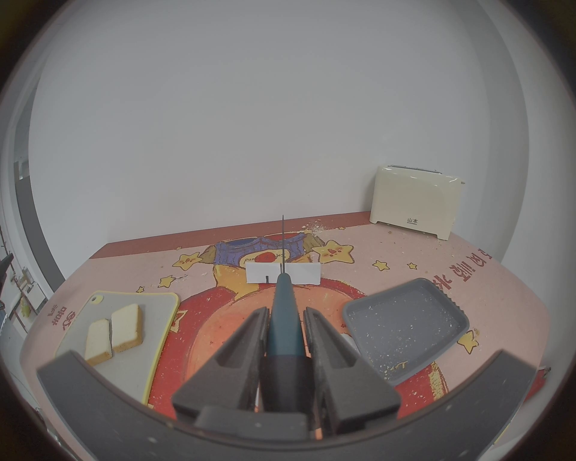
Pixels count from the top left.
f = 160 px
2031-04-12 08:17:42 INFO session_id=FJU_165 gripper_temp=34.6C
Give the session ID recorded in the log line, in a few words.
FJU_165
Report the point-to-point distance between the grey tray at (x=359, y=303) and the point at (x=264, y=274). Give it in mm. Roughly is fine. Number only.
140
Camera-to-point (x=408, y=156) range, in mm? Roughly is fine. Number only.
424
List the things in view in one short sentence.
There is a toaster, a dark grey tray, two slices of bread on a cutting board, a small white block and a gripper holding a dark-handled tool over a cartoon-print table.
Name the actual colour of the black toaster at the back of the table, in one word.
Cream
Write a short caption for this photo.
Gripper over a table with toaster and bread
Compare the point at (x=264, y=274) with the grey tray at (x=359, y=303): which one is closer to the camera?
grey tray
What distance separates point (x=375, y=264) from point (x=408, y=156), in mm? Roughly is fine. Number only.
444
